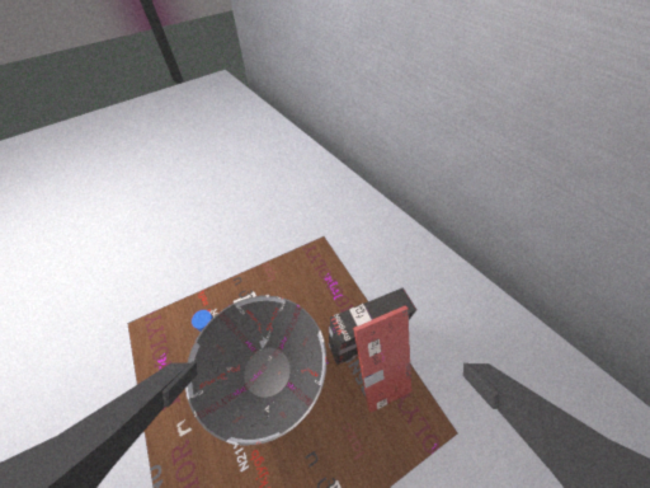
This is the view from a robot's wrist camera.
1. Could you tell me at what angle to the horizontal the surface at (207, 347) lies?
approximately 61°
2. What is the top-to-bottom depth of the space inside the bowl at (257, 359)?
approximately 8.3 centimetres
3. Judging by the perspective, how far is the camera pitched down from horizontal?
approximately 56°
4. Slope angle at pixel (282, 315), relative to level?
approximately 58°
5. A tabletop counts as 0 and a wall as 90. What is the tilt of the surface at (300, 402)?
approximately 58°
